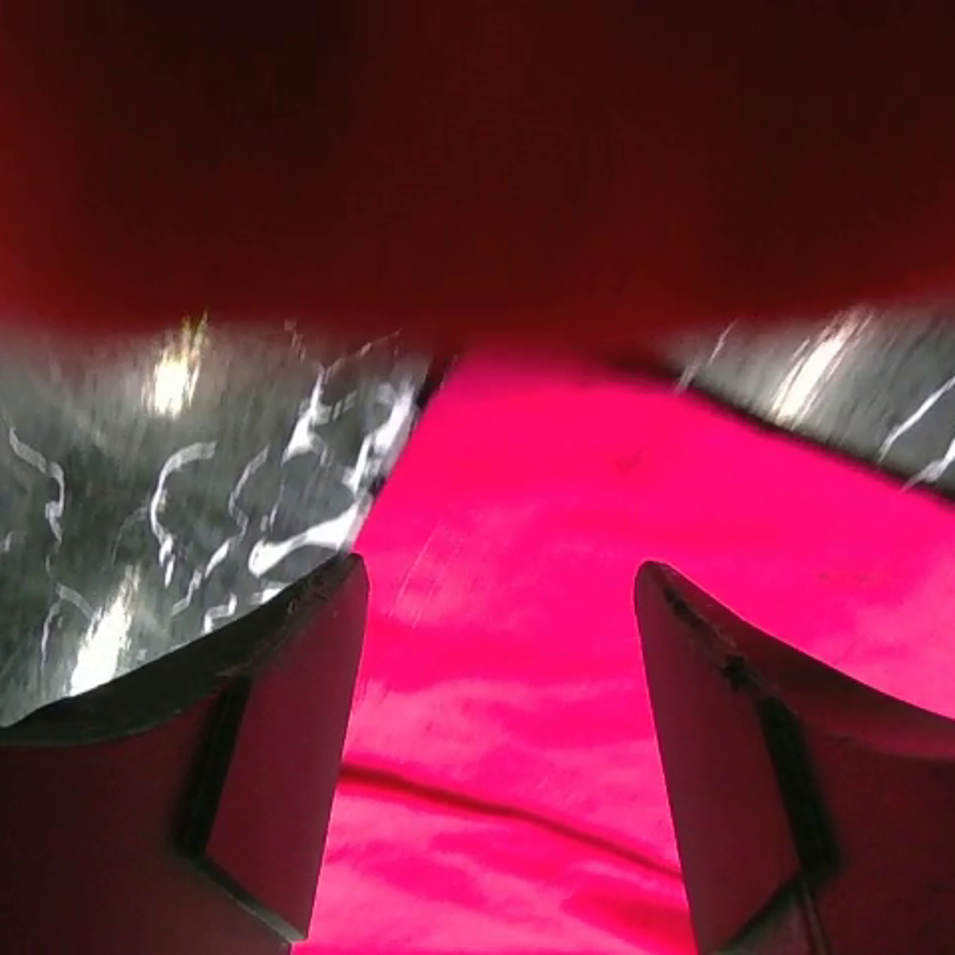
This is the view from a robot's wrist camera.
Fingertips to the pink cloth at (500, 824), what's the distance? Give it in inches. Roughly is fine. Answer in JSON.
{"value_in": 5}
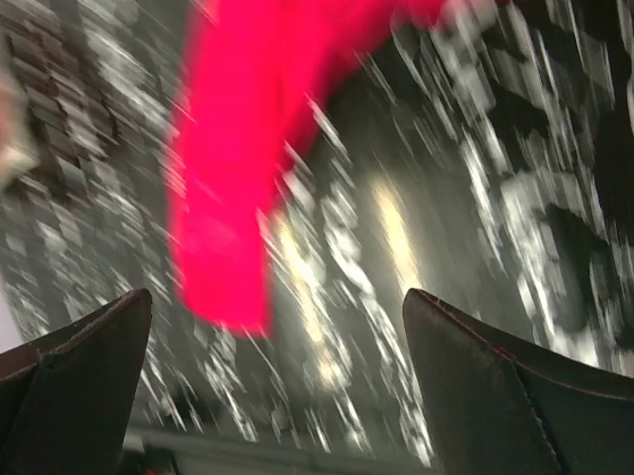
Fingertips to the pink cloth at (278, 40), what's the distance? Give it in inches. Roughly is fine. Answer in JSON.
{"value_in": 10}
